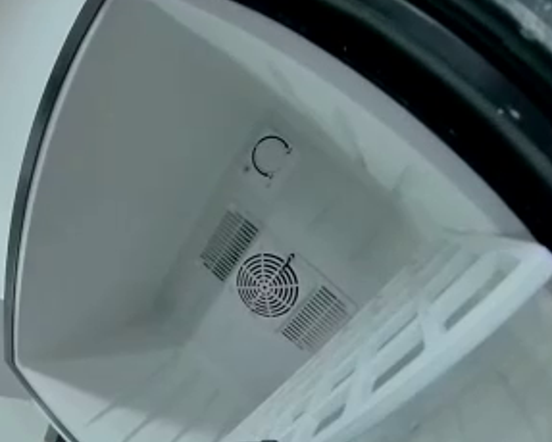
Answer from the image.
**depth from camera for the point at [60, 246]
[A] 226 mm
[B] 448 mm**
[A]

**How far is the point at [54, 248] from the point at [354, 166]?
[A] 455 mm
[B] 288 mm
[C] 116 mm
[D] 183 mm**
[B]

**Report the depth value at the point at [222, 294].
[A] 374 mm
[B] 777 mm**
[A]

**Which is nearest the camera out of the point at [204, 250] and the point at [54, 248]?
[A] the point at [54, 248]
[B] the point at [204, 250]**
[A]

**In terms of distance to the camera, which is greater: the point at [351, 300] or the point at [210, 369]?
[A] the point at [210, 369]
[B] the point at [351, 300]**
[A]

